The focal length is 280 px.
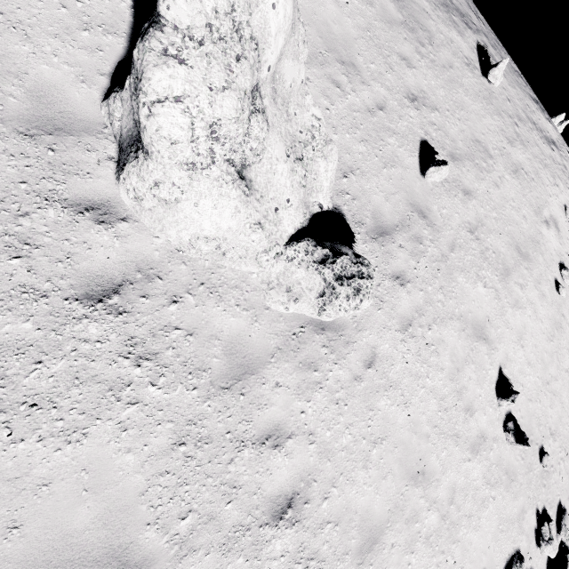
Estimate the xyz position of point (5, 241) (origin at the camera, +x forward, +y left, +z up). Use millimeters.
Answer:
(3217, 3151, 488)

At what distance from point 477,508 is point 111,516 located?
843 centimetres

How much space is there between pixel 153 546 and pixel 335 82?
341 inches

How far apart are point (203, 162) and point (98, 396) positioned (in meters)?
3.06

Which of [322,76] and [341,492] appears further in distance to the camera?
[322,76]

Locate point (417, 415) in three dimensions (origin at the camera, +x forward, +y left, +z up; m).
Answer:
(6.30, -2.94, -2.90)

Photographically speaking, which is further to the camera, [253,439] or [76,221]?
[253,439]

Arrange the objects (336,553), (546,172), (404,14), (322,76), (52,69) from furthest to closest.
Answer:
(546,172) > (404,14) > (322,76) > (336,553) > (52,69)

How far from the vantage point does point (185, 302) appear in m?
4.11

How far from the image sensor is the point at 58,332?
131 inches

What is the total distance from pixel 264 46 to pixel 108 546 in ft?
19.7

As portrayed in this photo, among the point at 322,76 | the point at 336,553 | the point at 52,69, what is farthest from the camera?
the point at 322,76

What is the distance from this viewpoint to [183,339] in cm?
401

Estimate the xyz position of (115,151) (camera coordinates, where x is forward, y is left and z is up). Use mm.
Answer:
(3955, 2355, 1848)

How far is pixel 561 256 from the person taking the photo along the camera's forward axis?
40.8 feet

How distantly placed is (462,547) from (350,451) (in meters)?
4.52

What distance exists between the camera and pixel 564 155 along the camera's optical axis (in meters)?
15.2

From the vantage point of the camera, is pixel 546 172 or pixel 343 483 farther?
pixel 546 172

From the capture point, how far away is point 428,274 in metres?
7.17

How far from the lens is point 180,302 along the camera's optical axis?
4070mm

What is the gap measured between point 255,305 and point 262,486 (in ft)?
8.96

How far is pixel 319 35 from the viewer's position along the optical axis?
6301 millimetres

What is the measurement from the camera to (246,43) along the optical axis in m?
3.08
